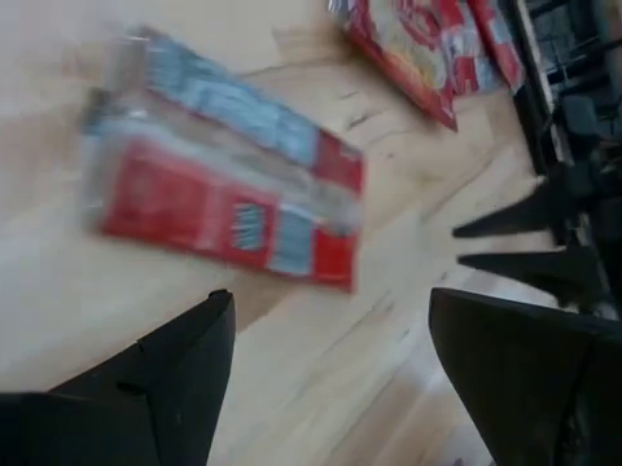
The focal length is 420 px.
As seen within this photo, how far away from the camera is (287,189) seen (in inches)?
10.06

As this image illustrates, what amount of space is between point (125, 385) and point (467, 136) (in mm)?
508

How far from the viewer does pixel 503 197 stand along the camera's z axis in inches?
21.76

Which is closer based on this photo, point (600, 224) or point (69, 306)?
point (69, 306)

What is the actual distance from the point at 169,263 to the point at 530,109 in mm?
618

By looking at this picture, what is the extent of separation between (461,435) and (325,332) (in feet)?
0.657

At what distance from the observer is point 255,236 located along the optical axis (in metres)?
0.233

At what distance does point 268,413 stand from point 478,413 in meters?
0.171

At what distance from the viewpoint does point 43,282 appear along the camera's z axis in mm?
164

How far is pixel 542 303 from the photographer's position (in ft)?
1.872

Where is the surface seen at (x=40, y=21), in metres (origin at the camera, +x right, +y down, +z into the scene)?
(-0.121, -0.095, 0.181)

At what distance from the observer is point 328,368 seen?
0.272 m

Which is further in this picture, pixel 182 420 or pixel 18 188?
pixel 18 188

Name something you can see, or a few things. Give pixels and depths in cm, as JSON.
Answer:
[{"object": "bag", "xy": [224, 194], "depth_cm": 22.1}]

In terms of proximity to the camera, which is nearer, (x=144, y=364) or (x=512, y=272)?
(x=144, y=364)

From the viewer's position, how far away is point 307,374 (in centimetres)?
25.8

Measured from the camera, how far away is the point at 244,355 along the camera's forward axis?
0.745 feet

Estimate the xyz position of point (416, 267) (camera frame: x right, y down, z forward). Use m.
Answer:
(0.092, 0.030, 0.373)
